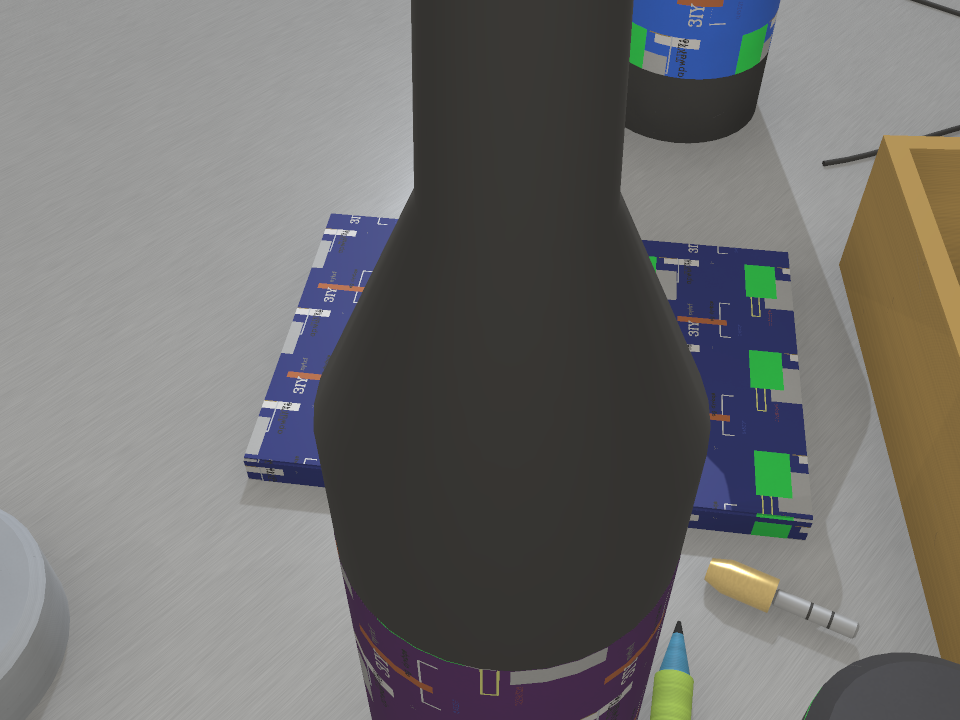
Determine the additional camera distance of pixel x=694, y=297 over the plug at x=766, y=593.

Around 98 mm deeper.

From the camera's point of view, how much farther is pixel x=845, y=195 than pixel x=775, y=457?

Around 128 mm, I think.

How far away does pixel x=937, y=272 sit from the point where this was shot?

That's 384 mm.

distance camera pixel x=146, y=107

Looks like 587 mm.

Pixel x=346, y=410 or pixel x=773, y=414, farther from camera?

Pixel x=773, y=414, by depth.

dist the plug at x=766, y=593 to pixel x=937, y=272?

It comes to 135 mm.

